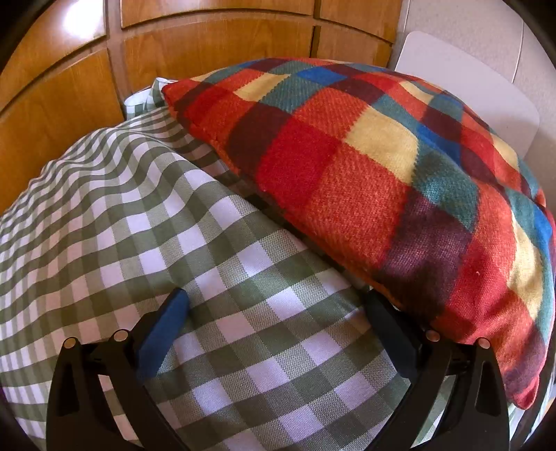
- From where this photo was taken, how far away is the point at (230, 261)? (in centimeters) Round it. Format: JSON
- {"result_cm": 11}
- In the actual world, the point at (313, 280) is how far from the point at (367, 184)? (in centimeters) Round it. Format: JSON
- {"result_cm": 6}
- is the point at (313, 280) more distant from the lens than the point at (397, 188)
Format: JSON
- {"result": true}
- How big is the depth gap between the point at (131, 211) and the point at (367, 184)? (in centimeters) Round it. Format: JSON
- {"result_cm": 5}
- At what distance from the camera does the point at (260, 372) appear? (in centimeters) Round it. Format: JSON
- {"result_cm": 9}
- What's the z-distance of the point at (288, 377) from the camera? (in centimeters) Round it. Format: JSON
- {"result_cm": 9}
